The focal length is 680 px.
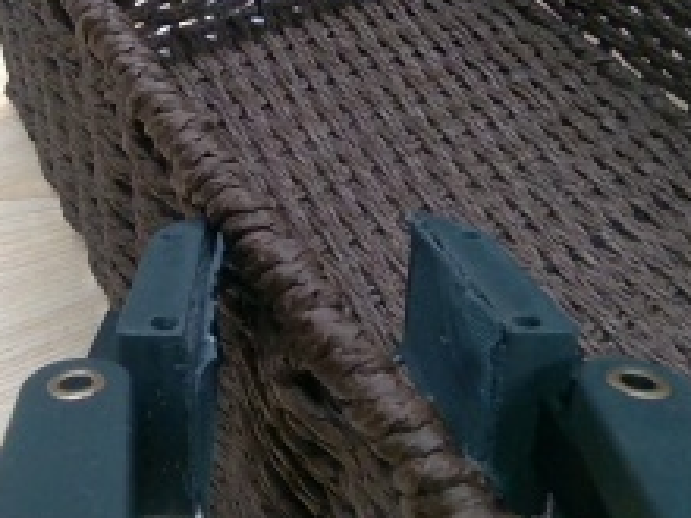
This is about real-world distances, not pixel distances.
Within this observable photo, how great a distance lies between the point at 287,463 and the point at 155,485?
0.026 meters

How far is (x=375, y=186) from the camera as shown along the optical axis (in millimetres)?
261

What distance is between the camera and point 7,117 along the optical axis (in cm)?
27.0

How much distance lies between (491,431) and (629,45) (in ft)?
0.920

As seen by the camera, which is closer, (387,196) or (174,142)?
(174,142)

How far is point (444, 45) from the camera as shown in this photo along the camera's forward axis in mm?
320

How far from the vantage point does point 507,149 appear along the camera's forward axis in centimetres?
28.4

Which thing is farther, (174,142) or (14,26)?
(14,26)

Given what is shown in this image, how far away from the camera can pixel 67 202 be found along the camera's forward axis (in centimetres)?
22.9

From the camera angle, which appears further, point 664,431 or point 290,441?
point 290,441

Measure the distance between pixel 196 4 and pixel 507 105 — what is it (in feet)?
0.465

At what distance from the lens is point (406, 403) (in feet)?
0.252

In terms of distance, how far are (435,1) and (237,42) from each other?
0.341 feet

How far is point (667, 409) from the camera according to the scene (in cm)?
7.1

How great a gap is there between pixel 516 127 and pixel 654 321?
3.80 inches

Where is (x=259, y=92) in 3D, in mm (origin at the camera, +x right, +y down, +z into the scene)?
(-37, -71, 285)

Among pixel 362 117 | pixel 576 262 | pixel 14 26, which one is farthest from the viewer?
pixel 362 117

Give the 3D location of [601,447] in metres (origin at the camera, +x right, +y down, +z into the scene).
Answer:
(0.023, 0.018, 0.068)

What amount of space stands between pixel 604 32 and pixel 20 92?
25.5 cm

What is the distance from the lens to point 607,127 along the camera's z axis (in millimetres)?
296

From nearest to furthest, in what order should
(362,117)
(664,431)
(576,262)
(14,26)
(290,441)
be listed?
(664,431) → (290,441) → (14,26) → (576,262) → (362,117)

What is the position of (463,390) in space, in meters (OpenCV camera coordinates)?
(0.014, 0.016, 0.087)

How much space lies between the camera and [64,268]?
0.227 meters
